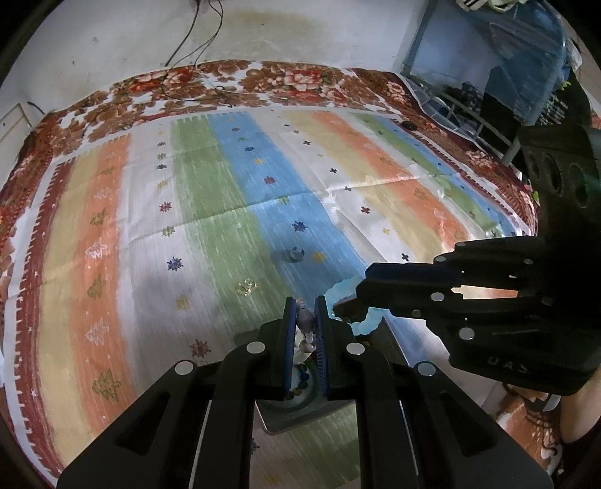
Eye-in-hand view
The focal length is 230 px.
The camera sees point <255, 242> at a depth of 32 cm.
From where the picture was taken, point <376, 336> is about 22 cm away.
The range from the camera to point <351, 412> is 21 cm.
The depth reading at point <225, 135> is 48 cm.
